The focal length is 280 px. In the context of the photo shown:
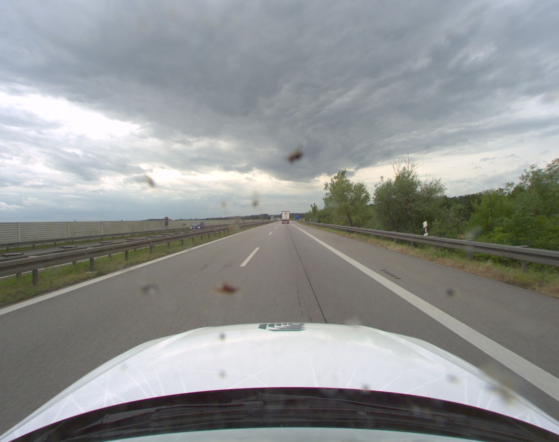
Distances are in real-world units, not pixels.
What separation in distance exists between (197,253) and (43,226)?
794 inches

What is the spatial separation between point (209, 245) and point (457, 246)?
40.8ft

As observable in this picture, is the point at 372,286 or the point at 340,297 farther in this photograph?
the point at 372,286

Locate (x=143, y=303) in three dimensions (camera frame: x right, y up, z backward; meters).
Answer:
(-2.50, -1.48, -5.17)

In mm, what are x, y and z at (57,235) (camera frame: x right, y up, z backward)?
(-20238, -1290, -25521)

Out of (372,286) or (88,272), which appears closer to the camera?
(372,286)

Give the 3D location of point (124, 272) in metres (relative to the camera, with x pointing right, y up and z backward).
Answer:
(-4.53, -1.49, -8.24)

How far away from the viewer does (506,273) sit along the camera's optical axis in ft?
22.1

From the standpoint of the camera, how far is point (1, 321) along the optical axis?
4.37 m

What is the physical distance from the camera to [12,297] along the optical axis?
560 cm

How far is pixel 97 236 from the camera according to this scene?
28330 millimetres

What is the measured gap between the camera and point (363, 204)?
36.7 metres

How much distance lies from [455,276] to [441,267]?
1288 millimetres

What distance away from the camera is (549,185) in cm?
1337

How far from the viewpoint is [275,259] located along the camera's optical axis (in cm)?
1027

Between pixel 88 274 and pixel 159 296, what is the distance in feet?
12.1

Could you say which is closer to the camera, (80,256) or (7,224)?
(80,256)

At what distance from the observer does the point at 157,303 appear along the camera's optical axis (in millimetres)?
5180

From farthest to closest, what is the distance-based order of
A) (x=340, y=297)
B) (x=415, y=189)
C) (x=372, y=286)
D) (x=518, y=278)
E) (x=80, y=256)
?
(x=415, y=189), (x=80, y=256), (x=518, y=278), (x=372, y=286), (x=340, y=297)

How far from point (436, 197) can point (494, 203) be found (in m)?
5.93

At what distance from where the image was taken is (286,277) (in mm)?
7217

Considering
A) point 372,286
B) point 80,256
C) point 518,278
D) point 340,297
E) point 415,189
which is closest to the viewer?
point 340,297

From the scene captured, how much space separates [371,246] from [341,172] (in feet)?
118
